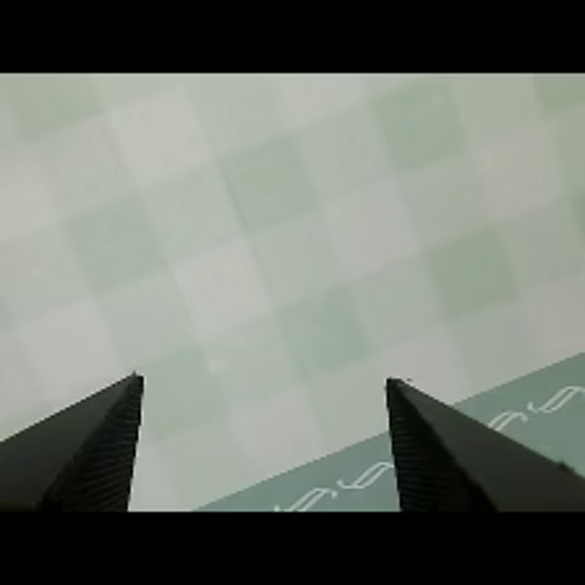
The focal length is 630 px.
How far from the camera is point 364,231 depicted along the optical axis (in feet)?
0.997

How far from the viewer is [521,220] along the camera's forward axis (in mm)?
308

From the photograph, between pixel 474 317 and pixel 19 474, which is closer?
pixel 19 474

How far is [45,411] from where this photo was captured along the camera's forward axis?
0.304 metres

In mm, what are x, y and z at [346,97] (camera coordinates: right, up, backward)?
(35, 97, -297)

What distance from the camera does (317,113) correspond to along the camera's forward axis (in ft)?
0.974

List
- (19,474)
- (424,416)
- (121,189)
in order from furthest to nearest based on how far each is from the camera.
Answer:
1. (121,189)
2. (424,416)
3. (19,474)

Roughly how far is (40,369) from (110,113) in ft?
0.414

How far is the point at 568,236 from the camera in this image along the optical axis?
1.018 ft

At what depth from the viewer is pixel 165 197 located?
29.7 cm

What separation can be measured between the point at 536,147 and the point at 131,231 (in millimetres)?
199

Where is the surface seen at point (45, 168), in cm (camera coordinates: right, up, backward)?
(-10.6, 6.3, -29.2)

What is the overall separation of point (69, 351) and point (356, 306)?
0.141 m

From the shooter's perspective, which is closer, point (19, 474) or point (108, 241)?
point (19, 474)

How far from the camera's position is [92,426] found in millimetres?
94

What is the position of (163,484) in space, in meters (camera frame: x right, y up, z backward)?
(-0.054, -0.090, -0.311)

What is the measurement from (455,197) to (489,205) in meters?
0.017

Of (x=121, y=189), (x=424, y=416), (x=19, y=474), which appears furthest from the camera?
(x=121, y=189)

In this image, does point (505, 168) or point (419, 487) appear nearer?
point (419, 487)

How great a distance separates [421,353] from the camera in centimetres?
31.2

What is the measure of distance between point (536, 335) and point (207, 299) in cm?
16.5

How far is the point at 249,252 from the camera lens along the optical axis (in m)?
0.302

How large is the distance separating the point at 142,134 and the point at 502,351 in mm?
205
